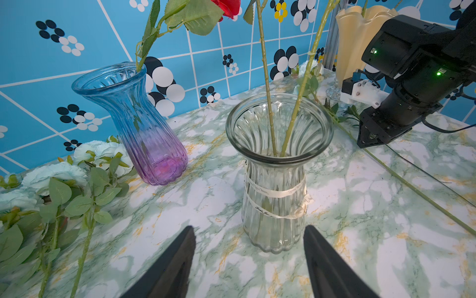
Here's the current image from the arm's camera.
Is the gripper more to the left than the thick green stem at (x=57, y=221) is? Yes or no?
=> No
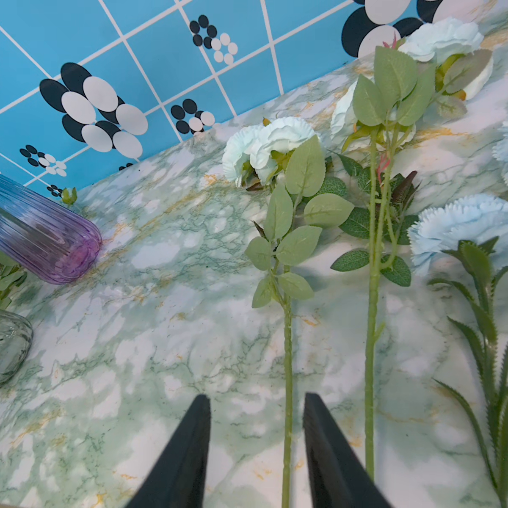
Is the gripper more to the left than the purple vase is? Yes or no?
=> No
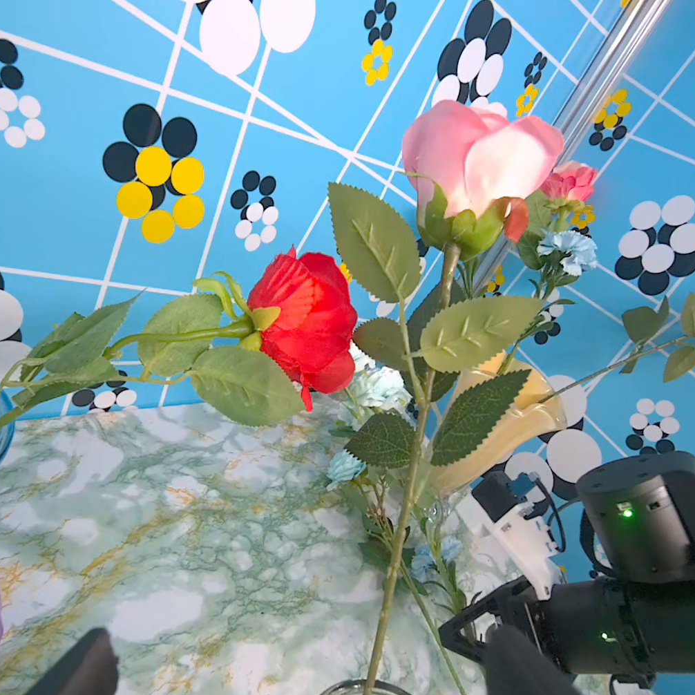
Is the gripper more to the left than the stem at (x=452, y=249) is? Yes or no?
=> Yes
